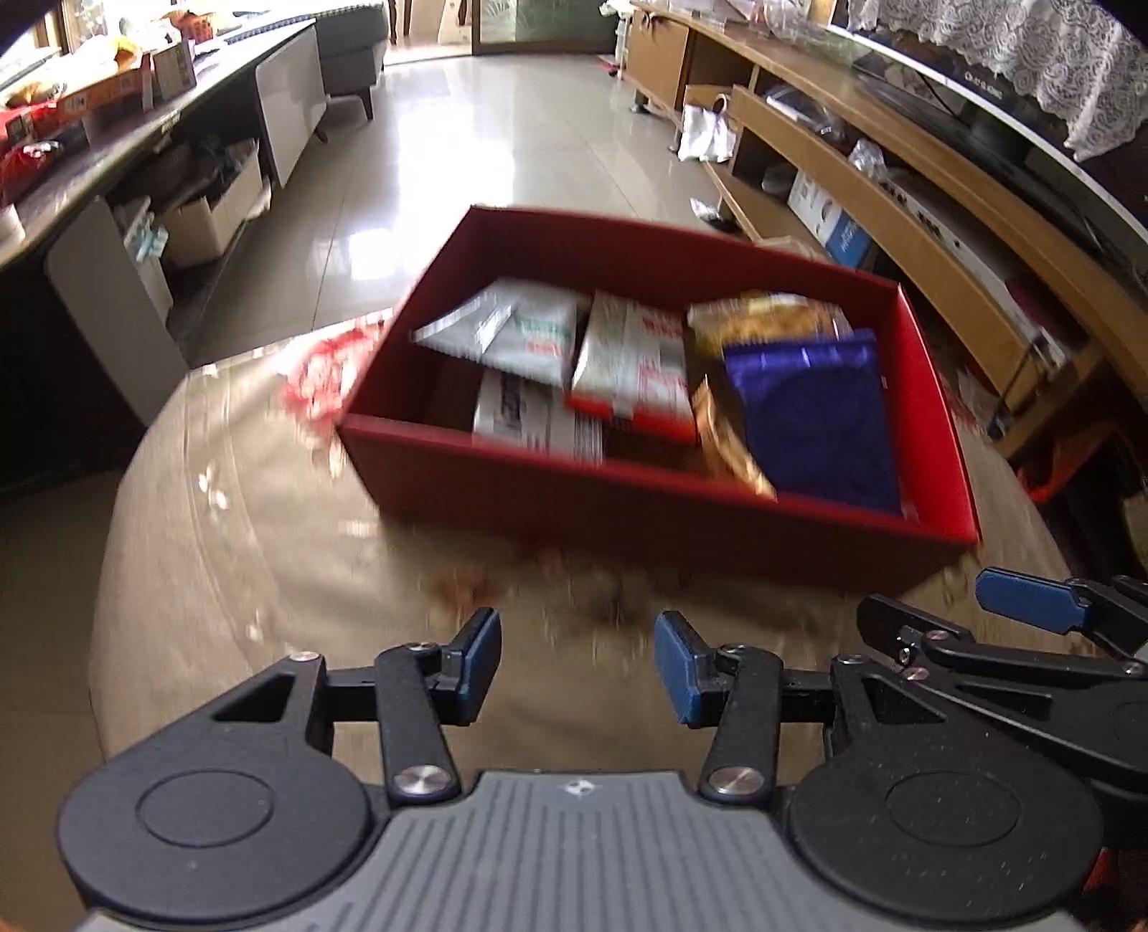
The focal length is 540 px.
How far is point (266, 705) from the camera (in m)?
0.08
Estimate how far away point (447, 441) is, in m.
0.19
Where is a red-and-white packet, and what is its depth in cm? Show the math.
Location: (632, 365)
Edges: (581, 350), (687, 378)
Size in pixels = √((687 - 581)² + (378 - 350)²) = 110 px
True size ≈ 5.5 cm
Distance from the camera = focal length · true size / size in pixels = 540 · 5.5 / 110 = 27.0 cm
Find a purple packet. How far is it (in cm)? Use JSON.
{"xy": [811, 423], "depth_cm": 22.1}
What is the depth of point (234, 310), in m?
0.71
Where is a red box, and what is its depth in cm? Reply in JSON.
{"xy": [644, 502], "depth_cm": 19.7}
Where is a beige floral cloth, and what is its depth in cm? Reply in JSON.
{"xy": [250, 545], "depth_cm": 23.3}
